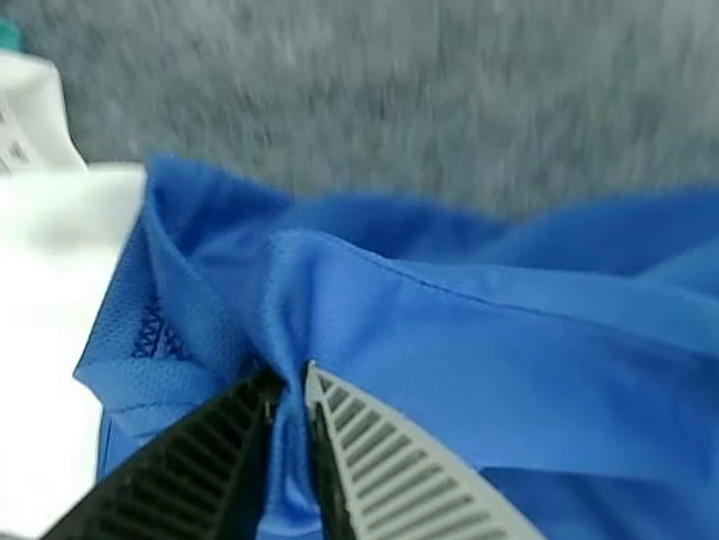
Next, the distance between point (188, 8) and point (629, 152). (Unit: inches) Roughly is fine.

The 3D distance between point (188, 8) and point (629, 152) comes to 6 in.

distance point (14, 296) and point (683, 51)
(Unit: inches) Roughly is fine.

The straight-line distance between point (14, 296) and point (683, 51) is 8 in.

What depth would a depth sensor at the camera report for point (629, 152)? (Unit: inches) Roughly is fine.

The camera sees point (629, 152) at a depth of 9 in.

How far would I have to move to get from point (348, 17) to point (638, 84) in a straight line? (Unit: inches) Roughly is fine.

As the crow flies, point (348, 17) to point (638, 84) is 4 in.

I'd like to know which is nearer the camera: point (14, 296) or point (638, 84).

In the comparison between point (14, 296) and point (638, 84), the closer to the camera is point (14, 296).

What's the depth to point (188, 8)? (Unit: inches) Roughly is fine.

Point (188, 8) appears at a camera distance of 8 in.

